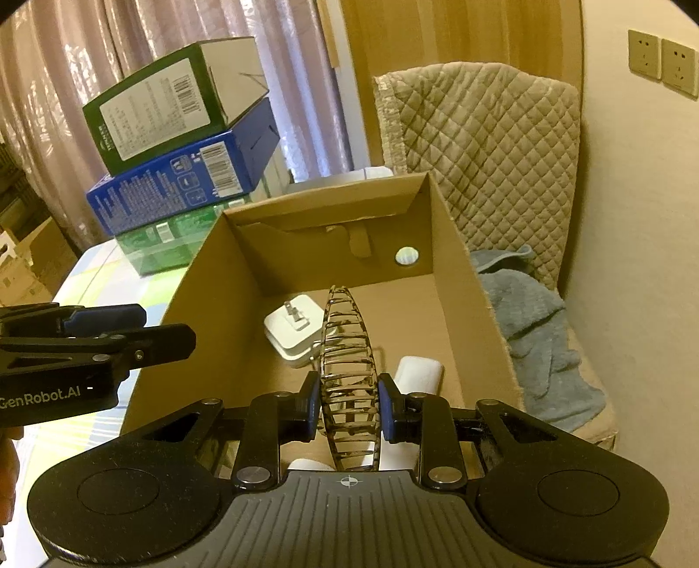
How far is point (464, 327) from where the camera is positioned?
0.765ft

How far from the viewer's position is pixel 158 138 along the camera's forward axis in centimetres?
33.2

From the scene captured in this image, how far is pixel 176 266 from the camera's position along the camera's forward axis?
1.594ft

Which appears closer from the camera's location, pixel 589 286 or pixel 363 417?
pixel 363 417

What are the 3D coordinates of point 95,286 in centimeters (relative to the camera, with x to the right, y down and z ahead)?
(-51.7, -3.2, 52.4)

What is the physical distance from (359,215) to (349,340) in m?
0.189

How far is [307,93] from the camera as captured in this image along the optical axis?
3.896 feet

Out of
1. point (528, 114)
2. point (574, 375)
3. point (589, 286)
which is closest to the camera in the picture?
point (528, 114)

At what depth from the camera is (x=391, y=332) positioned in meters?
0.328

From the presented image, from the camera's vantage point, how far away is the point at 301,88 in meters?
1.171

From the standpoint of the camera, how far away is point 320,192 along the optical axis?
0.965 feet

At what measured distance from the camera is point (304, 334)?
1.019ft

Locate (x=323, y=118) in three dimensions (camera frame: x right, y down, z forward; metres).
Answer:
(-0.108, -0.792, 1.256)

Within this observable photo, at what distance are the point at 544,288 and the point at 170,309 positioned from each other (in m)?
0.627

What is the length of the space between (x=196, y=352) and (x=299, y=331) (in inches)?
4.10

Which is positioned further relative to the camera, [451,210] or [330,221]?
[451,210]

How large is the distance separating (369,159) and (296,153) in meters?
0.934
